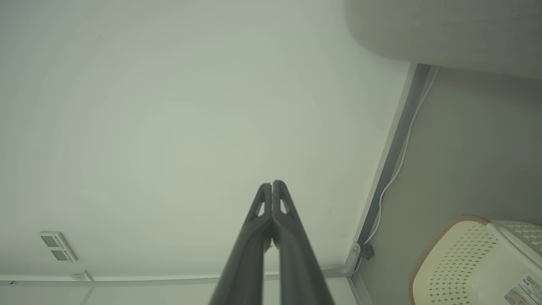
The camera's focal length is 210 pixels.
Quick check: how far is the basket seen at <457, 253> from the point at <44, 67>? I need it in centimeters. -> 109.2 centimeters.
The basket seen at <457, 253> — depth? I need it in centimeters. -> 40.2 centimeters.
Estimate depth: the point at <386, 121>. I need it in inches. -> 27.3 inches.
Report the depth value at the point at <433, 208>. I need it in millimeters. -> 598 millimeters.
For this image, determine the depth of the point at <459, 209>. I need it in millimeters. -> 516 millimeters.
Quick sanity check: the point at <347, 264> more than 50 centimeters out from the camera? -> Yes.
